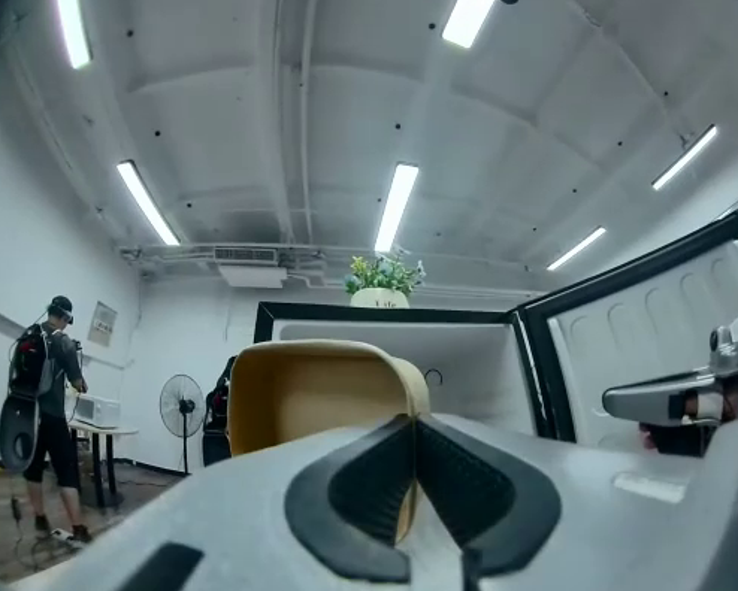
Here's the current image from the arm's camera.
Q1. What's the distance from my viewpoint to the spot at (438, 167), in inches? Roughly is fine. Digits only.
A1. 101

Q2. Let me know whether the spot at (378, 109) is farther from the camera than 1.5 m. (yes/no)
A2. Yes

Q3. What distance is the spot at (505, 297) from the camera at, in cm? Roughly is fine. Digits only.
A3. 382

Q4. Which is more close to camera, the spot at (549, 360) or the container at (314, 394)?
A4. container at (314, 394)

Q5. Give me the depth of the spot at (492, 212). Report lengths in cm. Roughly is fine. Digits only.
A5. 316

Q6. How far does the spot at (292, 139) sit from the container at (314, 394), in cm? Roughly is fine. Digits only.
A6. 273

